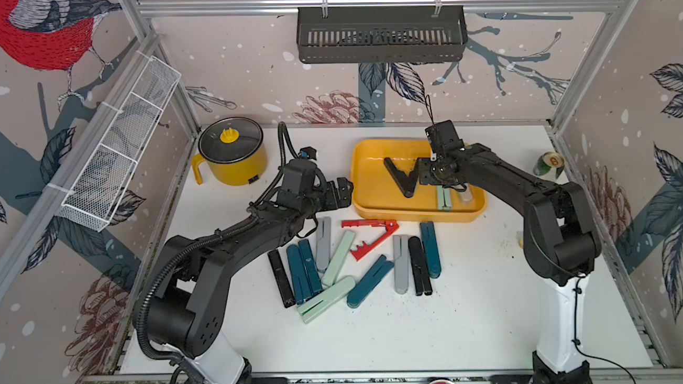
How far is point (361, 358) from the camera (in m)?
0.81
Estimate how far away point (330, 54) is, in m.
0.93
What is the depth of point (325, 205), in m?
0.84
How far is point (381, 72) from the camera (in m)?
1.14
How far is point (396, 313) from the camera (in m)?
0.86
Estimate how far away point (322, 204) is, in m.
0.83
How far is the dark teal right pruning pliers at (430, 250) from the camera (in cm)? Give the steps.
Edge pixels: (425, 222), (436, 278)
Real size: about 14.1 cm
Size in pixels = sqrt((436 - 425)^2 + (278 - 222)^2) = 57 px
Focal length: about 380 px
Distance from the camera = focal length * real size / size in pixels = 380 * 14.1 / 57 = 94.0 cm
